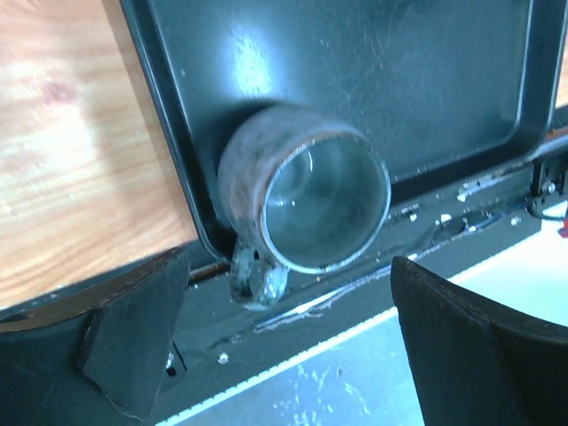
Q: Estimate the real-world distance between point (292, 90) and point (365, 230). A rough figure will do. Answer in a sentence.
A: From point (292, 90) to point (365, 230) it is 0.11 meters.
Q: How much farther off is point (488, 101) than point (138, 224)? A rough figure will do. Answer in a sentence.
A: The range offset of point (488, 101) beyond point (138, 224) is 0.08 meters.
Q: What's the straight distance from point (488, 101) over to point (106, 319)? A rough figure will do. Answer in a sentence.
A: Measured in 3D, the distance from point (488, 101) to point (106, 319) is 0.35 meters.
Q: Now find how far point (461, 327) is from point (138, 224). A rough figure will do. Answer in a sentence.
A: In the real scene, point (138, 224) and point (461, 327) are separated by 0.21 meters, point to point.
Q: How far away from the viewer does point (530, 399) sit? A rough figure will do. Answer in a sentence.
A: Seen from the camera, point (530, 399) lies at a depth of 0.06 meters.
